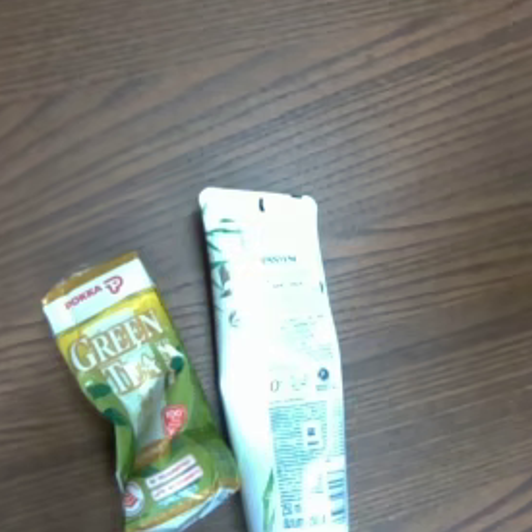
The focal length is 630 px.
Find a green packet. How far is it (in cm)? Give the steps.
Location: (120, 349)
Edges: (97, 267), (188, 524)
Size in pixels = sqrt((188 - 97)^2 + (524 - 267)^2) = 273 px
Real size ≈ 12.7 cm
Distance = focal length * real size / size in pixels = 630 * 12.7 / 273 = 29.3 cm
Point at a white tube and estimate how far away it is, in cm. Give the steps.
Location: (279, 362)
Edges: (223, 399), (340, 386)
Size in pixels = sqrt((340 - 223)^2 + (399 - 386)^2) = 118 px
Real size ≈ 5.9 cm
Distance = focal length * real size / size in pixels = 630 * 5.9 / 118 = 31.5 cm
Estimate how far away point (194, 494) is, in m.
0.28
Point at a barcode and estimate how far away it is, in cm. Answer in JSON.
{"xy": [335, 486], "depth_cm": 30.7}
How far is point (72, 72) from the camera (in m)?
0.36
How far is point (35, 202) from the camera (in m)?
0.35
